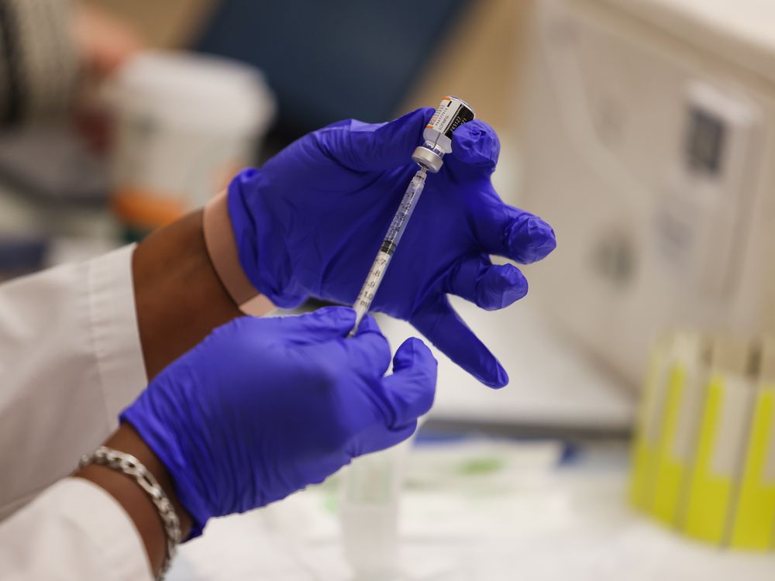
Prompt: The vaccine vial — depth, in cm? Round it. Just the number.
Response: 71

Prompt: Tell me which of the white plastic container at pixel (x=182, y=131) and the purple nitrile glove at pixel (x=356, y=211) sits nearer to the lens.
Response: purple nitrile glove

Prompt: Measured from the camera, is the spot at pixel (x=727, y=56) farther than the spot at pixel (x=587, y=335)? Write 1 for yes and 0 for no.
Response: 0

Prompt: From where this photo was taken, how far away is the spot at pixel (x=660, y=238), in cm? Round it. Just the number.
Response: 100

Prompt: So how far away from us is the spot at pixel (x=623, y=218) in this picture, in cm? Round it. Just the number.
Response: 107

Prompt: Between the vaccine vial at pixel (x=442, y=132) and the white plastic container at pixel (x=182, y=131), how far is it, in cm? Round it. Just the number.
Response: 53

